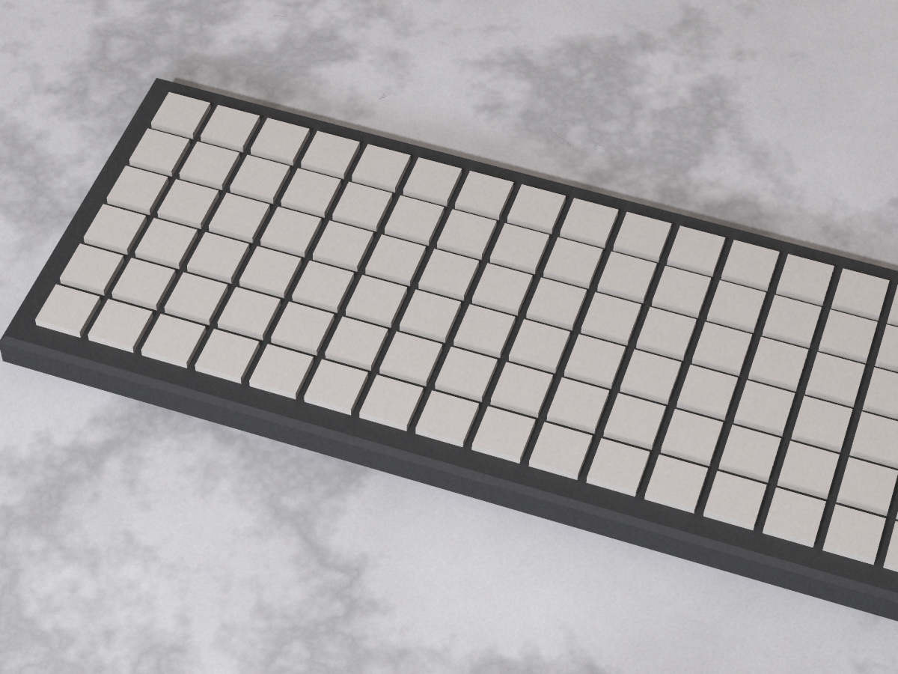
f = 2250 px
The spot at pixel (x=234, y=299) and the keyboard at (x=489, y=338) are 3.4 inches apart.
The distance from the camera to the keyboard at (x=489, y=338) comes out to 29.1 inches.
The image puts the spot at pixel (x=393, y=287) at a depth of 29.6 inches.
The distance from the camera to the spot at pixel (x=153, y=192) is 30.6 inches.
